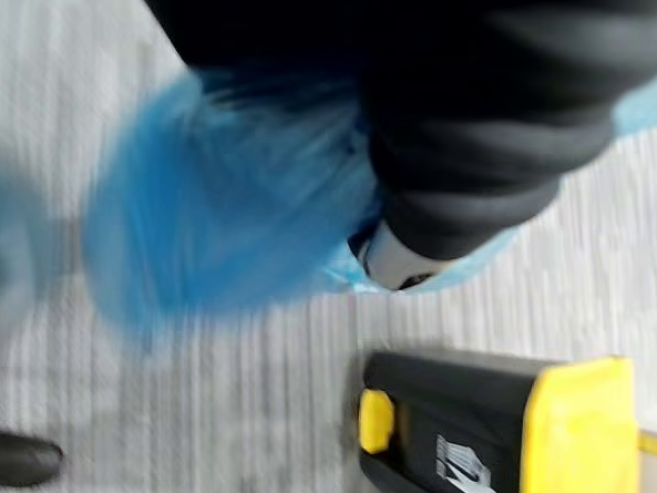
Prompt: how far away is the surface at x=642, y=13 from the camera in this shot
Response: Around 3.5 cm.

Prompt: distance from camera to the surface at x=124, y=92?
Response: 55.3 cm, roughly.

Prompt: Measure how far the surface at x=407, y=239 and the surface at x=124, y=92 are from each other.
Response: Approximately 64.1 cm.

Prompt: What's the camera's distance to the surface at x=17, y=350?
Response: Approximately 44.9 cm.

